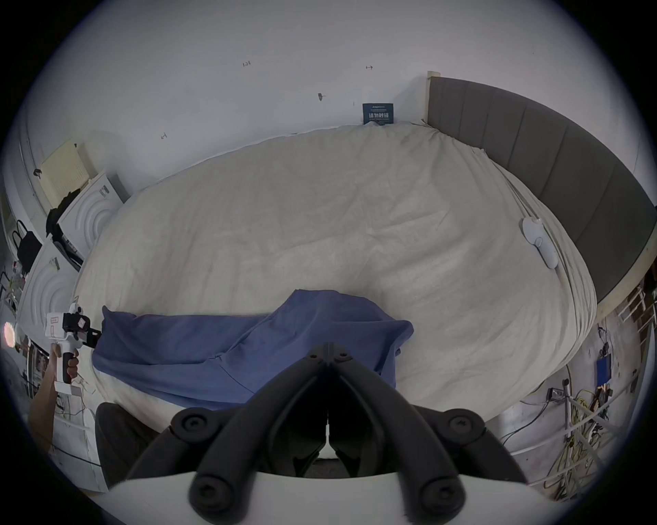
- camera to pixel (416, 196) distance pls
(Unit: millimetres) Just the number.
= 392
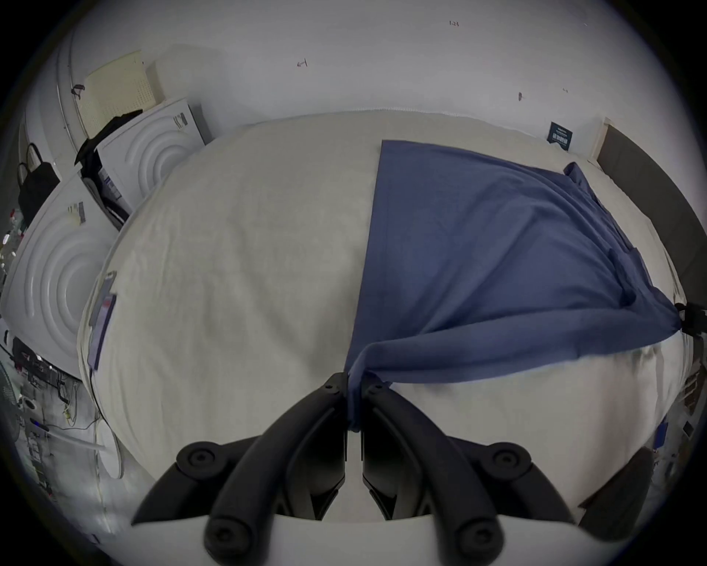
- camera to pixel (222, 398) distance pls
(Unit: millimetres) Just the number.
= 152
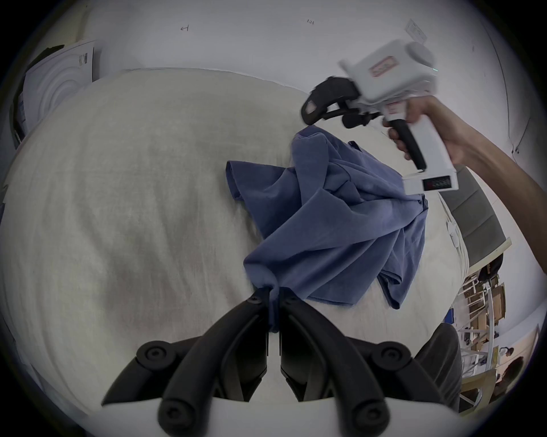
- camera to pixel (310, 82) distance pls
(Unit: millimetres) Just the number.
= 747
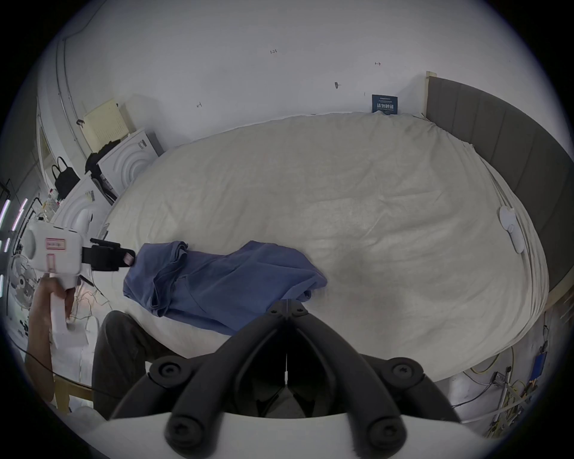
- camera to pixel (161, 110) distance pls
(Unit: millimetres) Just the number.
= 958
